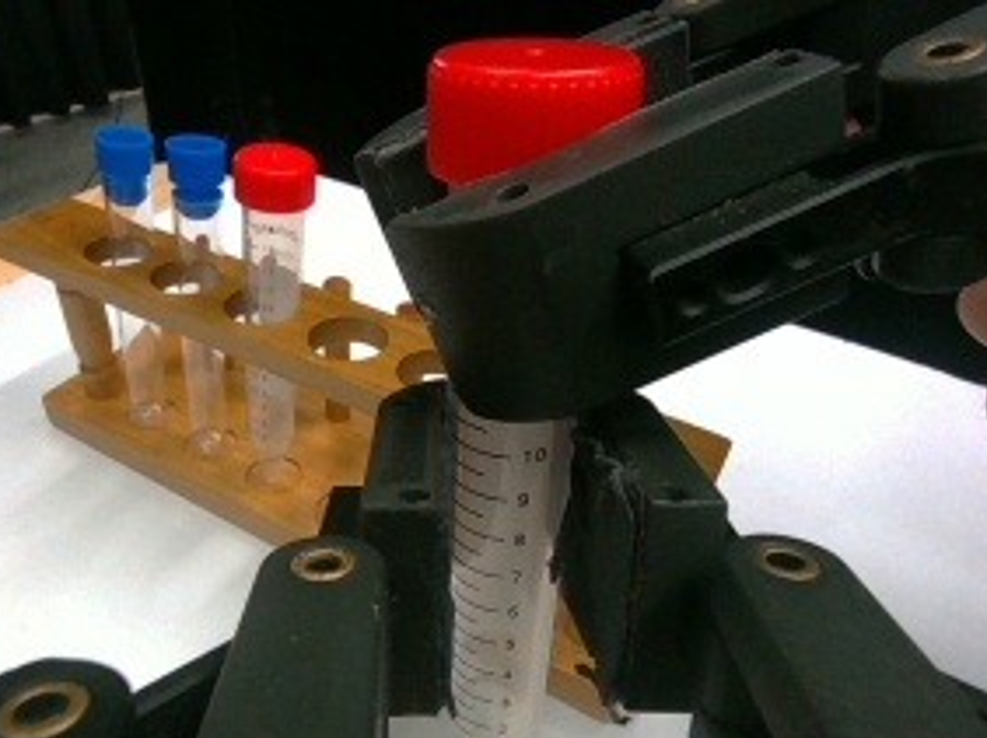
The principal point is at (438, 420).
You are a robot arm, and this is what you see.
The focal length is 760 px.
1. Output the position of the red-capped graduated tube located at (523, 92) relative to the camera: x, y, z in inches, axes x right, y down, z forward.
(0.3, -1.0, 2.3)
